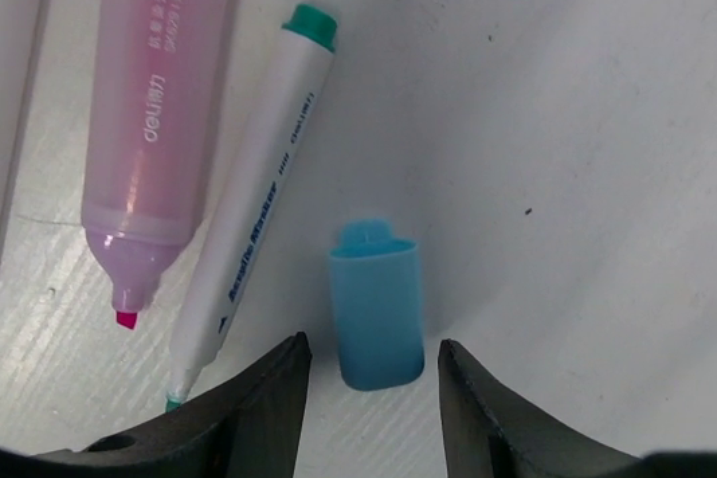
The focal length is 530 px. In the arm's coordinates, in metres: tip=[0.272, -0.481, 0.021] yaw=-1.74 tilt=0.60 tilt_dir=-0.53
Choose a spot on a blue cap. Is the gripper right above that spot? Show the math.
Blue cap: pixel (375, 269)
Spot straight below the gripper: (372, 349)
Error right in the picture ≈ -0.001 m
Error up in the picture ≈ 0.028 m
Picture right, in the arm's axes = (cos(yaw), sin(yaw)) = (cos(-1.74), sin(-1.74)) = (-0.168, -0.986)
Picture up, in the arm's axes = (-sin(yaw), cos(yaw)) = (0.986, -0.168)
Move = error right × picture right + error up × picture up = -0.001 × (-0.168, -0.986) + 0.028 × (0.986, -0.168) = (0.028, -0.004) m
Target = tip + move = (0.272, -0.481) + (0.028, -0.004) = (0.300, -0.485) m
Length of the move = √(0.028² + (-0.004)²) = 0.028 m
Lined up (within 0.02 m)? 0.028 ≥ 0.02, so no
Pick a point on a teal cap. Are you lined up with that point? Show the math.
Teal cap: pixel (309, 22)
Spot straight below the gripper: (372, 349)
Error right in the picture ≈ -0.014 m
Error up in the picture ≈ 0.084 m
Picture right, in the arm's axes = (cos(yaw), sin(yaw)) = (cos(-1.74), sin(-1.74)) = (-0.168, -0.986)
Picture up, in the arm's axes = (-sin(yaw), cos(yaw)) = (0.986, -0.168)
Move = error right × picture right + error up × picture up = -0.014 × (-0.168, -0.986) + 0.084 × (0.986, -0.168) = (0.085, 0.000) m
Target = tip + move = (0.272, -0.481) + (0.085, 0.000) = (0.357, -0.481) m
Length of the move = √(0.085² + 0.000²) = 0.085 m
Lined up (within 0.02 m)? 0.085 ≥ 0.02, so no
